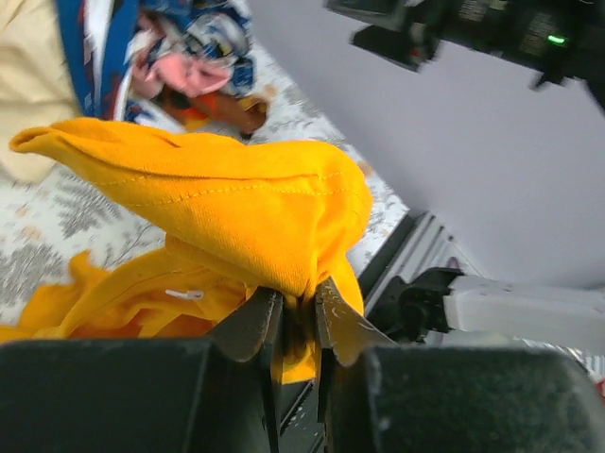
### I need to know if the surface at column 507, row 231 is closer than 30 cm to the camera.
No

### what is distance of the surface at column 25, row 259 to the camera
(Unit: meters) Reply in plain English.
The surface at column 25, row 259 has a depth from the camera of 0.382 m.

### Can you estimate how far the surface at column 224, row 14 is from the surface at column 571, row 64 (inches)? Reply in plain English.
The straight-line distance between the surface at column 571, row 64 and the surface at column 224, row 14 is 17.5 in.

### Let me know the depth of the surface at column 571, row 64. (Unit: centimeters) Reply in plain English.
Relative to the camera, the surface at column 571, row 64 sits at a depth of 29.3 cm.

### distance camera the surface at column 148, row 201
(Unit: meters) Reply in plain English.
The surface at column 148, row 201 sits 0.103 m from the camera.

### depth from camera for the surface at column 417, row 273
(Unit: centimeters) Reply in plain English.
Measured from the camera, the surface at column 417, row 273 is 68.6 cm away.

